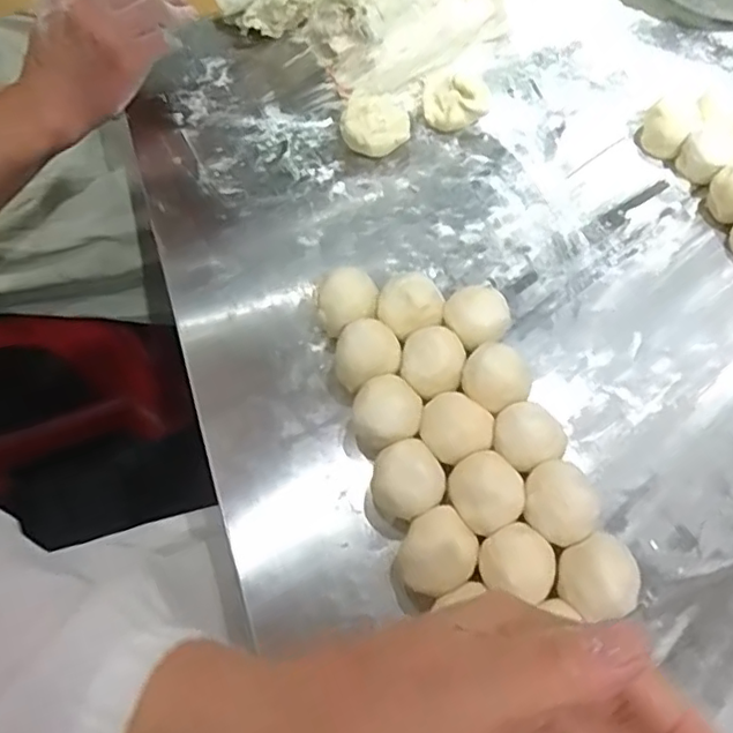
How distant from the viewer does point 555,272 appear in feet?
1.594

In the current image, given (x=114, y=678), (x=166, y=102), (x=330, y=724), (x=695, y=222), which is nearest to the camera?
(x=330, y=724)

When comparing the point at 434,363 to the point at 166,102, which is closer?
the point at 434,363

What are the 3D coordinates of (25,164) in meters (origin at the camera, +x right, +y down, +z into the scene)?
(-0.256, -0.154, 0.507)

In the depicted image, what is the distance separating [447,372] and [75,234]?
516mm

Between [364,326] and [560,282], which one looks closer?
[364,326]

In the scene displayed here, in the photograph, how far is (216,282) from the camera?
49.8 cm

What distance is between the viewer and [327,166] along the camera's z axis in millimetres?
533

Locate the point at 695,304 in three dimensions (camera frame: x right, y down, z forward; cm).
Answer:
(24.2, -4.6, 47.1)

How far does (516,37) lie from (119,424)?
0.895 metres

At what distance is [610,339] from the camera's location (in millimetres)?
462

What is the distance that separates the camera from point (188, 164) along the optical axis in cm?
55.3

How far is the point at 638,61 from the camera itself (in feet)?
1.881

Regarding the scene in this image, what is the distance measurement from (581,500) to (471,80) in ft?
1.176

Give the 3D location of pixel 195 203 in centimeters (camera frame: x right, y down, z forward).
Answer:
(-13.4, -13.0, 52.6)

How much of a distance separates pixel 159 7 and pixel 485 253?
0.332 meters

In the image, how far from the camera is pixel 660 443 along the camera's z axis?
1.421 feet

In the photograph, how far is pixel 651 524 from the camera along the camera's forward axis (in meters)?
0.412

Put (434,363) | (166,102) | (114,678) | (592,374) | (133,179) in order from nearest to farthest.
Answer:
(114,678) < (434,363) < (592,374) < (166,102) < (133,179)

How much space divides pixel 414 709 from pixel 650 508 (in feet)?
0.859

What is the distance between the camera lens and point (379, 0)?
1.783 feet

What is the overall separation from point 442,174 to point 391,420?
0.230m

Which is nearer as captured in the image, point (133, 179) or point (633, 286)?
point (633, 286)
